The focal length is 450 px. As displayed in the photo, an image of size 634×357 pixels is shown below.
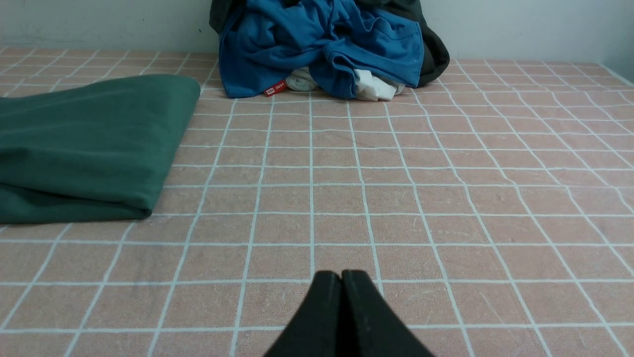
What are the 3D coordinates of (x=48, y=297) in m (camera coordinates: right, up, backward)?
(-0.182, -0.073, -0.296)

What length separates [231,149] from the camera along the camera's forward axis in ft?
1.554

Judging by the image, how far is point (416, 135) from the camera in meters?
0.517

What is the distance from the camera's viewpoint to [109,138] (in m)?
0.405

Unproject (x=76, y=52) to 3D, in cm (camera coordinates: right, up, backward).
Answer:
(-39.7, 21.3, -71.8)

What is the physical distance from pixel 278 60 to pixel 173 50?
26.7 cm

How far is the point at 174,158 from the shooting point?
0.452 meters

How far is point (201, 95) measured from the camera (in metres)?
0.590

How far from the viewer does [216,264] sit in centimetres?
33.0

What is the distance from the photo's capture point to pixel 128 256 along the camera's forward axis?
0.332 metres

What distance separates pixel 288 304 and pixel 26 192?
9.19 inches

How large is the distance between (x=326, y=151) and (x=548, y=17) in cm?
49.8

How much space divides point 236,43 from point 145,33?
24.1cm

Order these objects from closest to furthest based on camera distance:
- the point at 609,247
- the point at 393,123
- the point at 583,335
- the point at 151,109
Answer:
the point at 583,335, the point at 609,247, the point at 151,109, the point at 393,123

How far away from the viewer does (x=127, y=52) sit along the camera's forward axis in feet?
2.383

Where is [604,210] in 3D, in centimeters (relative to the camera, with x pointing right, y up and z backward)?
(25.2, -2.2, -41.0)

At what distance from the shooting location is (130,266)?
0.323 m

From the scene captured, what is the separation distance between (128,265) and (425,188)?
0.864 feet

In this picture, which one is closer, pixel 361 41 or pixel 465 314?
pixel 465 314

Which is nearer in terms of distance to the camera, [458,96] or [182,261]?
[182,261]

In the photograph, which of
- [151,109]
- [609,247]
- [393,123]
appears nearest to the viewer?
[609,247]

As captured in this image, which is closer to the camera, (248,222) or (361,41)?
(248,222)

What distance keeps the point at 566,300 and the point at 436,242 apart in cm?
9.9
